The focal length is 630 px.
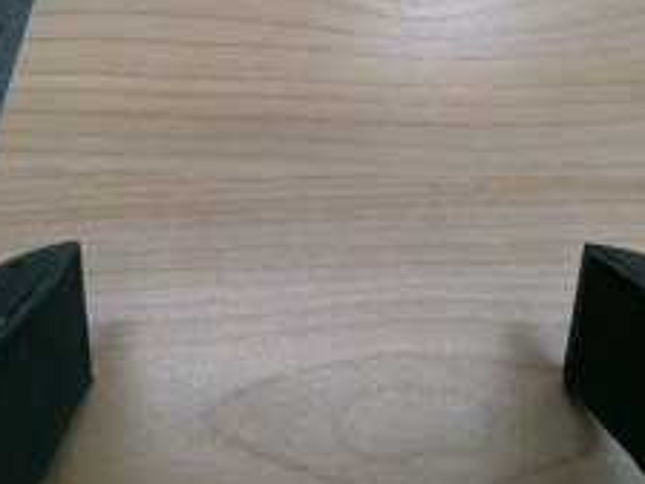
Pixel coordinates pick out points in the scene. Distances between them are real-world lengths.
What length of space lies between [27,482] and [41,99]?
8.7 centimetres

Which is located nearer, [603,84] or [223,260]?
[223,260]

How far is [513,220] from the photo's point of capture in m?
0.121

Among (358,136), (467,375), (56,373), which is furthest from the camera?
(358,136)

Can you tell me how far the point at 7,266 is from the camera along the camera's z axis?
0.264 feet

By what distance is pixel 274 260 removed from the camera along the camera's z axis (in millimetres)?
115

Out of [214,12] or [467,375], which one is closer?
[467,375]

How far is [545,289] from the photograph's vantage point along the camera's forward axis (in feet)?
0.378

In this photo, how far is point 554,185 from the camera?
12.6 centimetres

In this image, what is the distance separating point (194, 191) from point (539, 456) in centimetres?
7.6

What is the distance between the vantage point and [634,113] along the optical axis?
135mm

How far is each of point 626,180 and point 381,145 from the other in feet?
0.158

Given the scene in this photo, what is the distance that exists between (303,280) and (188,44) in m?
0.063

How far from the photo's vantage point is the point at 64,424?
0.089m

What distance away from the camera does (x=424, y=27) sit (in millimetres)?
144

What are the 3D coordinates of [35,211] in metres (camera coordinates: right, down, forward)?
(-0.055, -0.006, 0.116)

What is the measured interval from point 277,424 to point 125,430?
0.082 feet

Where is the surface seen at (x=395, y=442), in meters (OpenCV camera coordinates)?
(0.012, 0.032, 0.101)

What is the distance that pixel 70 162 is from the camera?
12.2 cm

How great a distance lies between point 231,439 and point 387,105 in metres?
0.074

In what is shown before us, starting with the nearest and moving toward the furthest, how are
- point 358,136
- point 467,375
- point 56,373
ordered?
point 56,373
point 467,375
point 358,136

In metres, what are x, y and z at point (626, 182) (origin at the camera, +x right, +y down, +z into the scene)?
(0.059, -0.012, 0.127)
